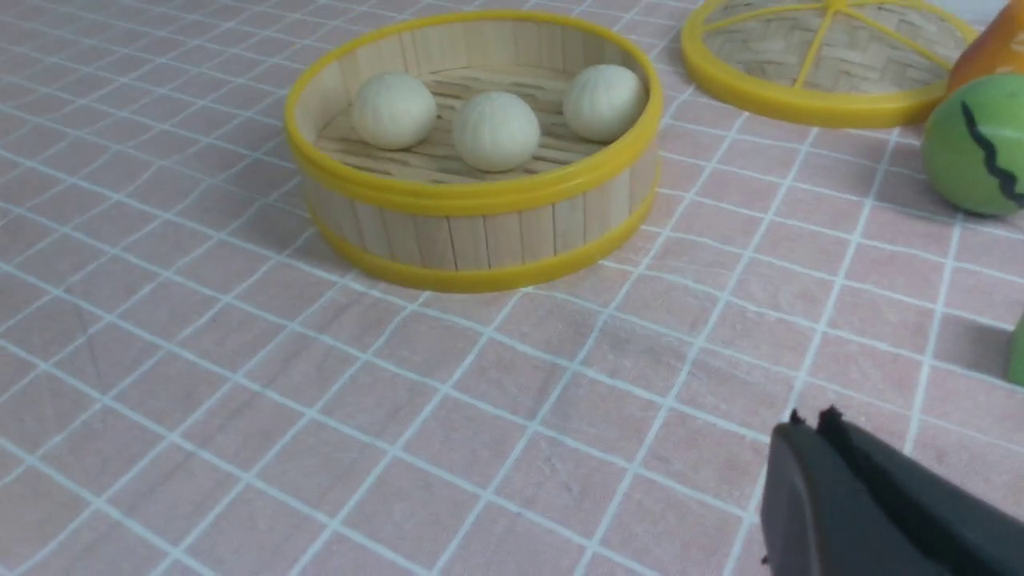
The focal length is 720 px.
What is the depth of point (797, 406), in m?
0.34
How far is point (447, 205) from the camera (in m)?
0.37
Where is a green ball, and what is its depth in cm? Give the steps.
Location: (972, 145)
Opposite edges: (972, 81), (972, 212)
Size in the image = 212 − 81 = 131 px
Real size ≈ 7.4 cm
Depth = focal length × real size / size in the image = 720 × 7.4 / 131 = 40.7 cm
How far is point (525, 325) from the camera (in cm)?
39.4
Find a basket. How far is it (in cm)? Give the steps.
Location: (442, 226)
Opposite edges: (304, 173), (658, 129)
Size in the image = √((658 − 304)² + (173 − 129)²) = 357 px
Real size ≈ 19.9 cm
Depth = focal length × real size / size in the image = 720 × 19.9 / 357 = 40.1 cm
